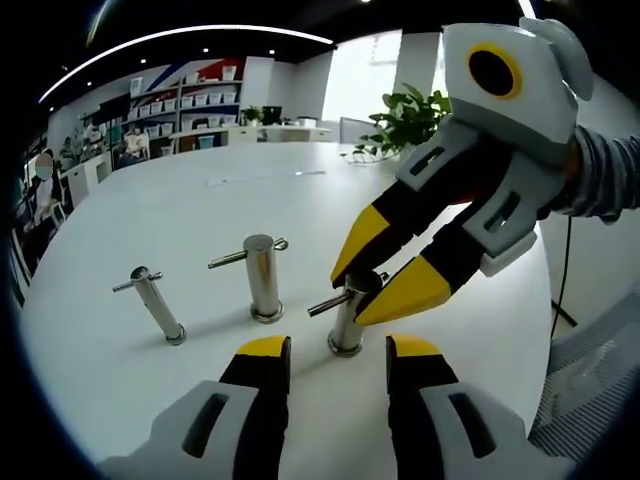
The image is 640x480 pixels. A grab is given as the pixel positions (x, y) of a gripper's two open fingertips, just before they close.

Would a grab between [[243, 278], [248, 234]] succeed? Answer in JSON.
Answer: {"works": false, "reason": "finger_hits_object"}

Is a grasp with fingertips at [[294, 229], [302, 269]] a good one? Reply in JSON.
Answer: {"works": false, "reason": "finger_hits_object"}

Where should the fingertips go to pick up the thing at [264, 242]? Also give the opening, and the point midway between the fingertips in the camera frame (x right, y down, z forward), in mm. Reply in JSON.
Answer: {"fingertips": [[241, 263], [290, 295]], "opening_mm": 48, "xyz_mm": [-48, 23, 138]}

